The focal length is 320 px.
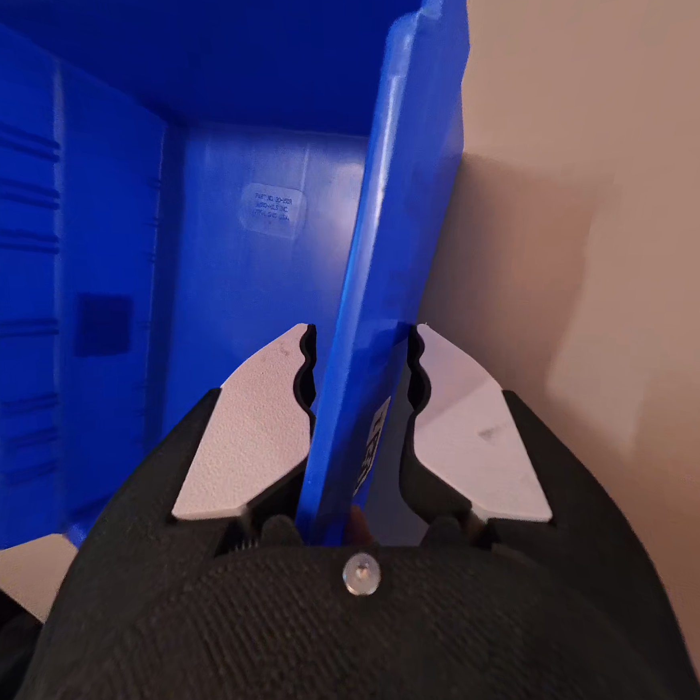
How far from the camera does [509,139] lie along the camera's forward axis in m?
0.131

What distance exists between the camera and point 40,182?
0.172m

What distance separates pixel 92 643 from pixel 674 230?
0.188 meters

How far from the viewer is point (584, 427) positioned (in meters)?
0.131

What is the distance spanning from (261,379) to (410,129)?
73 millimetres

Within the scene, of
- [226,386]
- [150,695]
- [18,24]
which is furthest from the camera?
[18,24]

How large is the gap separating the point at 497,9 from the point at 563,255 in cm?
10.3

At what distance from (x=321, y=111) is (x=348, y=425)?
14.7cm

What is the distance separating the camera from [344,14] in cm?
9.6

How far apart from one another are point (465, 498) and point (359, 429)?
0.114 ft

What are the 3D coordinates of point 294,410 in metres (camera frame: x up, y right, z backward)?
(-0.016, -0.014, -0.086)

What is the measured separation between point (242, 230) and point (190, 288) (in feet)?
0.187

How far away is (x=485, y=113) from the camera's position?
0.134 meters

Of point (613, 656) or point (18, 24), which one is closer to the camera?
point (613, 656)

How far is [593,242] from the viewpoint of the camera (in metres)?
0.123

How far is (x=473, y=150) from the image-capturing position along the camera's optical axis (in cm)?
13.8

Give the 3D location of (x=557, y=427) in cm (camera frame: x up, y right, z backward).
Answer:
(-3.4, 9.0, -13.6)

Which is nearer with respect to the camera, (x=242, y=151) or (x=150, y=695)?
(x=150, y=695)

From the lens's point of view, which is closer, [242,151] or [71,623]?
[71,623]

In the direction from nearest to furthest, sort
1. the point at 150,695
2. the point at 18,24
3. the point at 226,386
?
the point at 150,695, the point at 226,386, the point at 18,24

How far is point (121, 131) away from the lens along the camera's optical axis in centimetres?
19.0

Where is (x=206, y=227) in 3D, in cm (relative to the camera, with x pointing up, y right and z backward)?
(7.7, -9.0, -20.6)

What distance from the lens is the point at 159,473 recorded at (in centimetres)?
7.1
